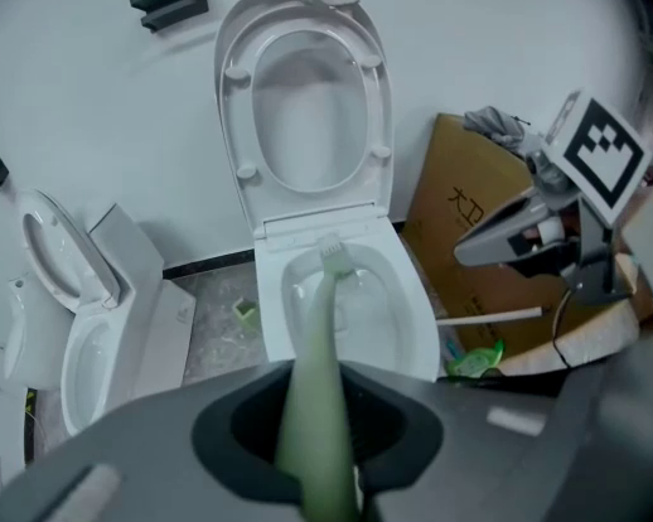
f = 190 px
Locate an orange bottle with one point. I'd need a view that shows the orange bottle, and this one doesn't.
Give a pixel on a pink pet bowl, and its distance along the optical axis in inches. I don't see the pink pet bowl anywhere in the frame.
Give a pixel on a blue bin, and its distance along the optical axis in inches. This image doesn't seem to have a blue bin in it.
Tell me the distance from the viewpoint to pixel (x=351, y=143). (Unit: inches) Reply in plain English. It's 16.3 inches away.
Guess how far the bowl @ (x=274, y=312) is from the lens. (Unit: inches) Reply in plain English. Somewhere near 14.6 inches.
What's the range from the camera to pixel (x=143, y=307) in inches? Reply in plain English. Roughly 18.3 inches from the viewpoint.
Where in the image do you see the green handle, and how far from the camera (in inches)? (x=317, y=412), 2.4 inches
